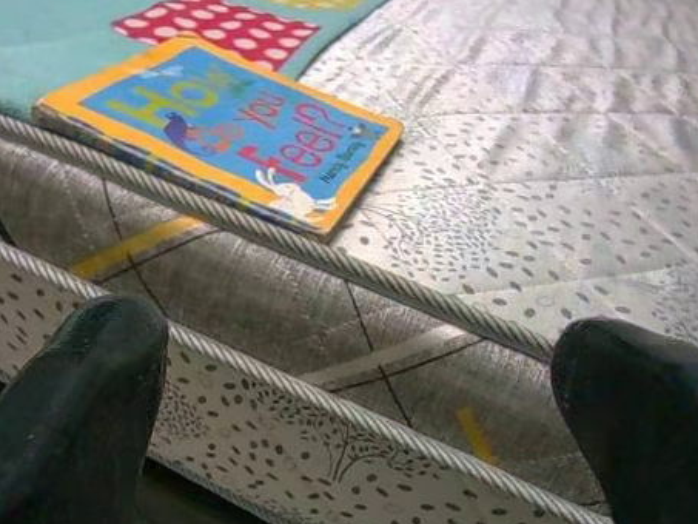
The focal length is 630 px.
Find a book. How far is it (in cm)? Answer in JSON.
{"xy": [187, 111], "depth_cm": 39.9}
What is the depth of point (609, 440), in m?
0.088
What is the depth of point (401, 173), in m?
0.417
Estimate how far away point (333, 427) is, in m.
0.346
